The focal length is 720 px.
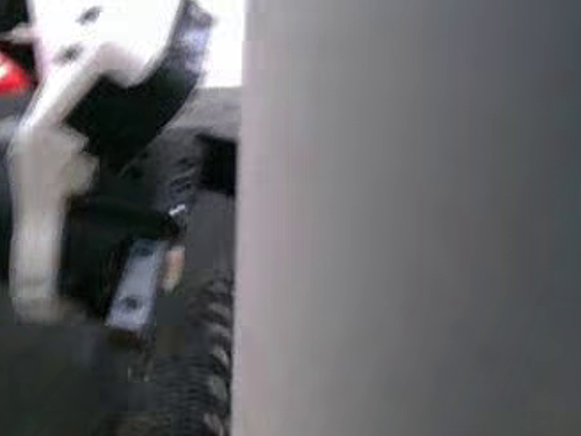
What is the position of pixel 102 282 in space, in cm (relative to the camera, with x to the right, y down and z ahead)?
(-5.8, 2.0, 22.4)

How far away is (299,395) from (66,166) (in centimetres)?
18.2

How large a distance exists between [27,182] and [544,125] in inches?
7.88

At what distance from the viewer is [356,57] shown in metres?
0.049

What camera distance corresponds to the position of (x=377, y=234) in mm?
51

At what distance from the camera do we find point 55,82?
226 mm

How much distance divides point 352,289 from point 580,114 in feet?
0.066

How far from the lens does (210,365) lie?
7.9 cm

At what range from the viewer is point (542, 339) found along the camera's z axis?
0.162 feet

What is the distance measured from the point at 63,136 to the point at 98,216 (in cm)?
2.7

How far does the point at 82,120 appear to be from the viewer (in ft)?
0.747

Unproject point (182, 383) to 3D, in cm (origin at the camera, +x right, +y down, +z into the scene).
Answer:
(-1.1, 1.7, 7.5)

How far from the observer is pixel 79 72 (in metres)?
0.225

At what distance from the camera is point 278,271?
0.059m

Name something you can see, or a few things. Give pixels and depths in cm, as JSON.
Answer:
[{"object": "leg", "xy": [560, 271], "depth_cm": 4.8}]
